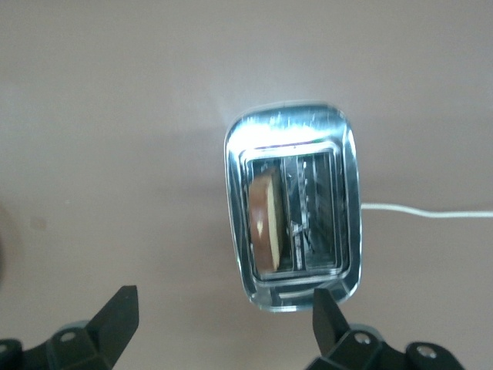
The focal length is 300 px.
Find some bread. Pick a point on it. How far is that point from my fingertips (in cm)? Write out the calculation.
Where the fingertips would meet: pixel (228, 294), depth: about 16.4 cm
Bread: pixel (266, 213), depth: about 30.3 cm
Ahead = object depth - fingertip depth = 30.3 - 16.4 = 13.9 cm
Right of the fingertips: about 2.9 cm
Down from the fingertips: about -3.2 cm
Distance = sqrt(ahead^2 + right^2 + down^2) = sqrt(13.9^2 + 2.9^2 + (-3.2)^2) = 14.6 cm
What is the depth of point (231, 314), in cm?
56.9
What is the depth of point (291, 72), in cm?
50.2
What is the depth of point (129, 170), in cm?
53.5
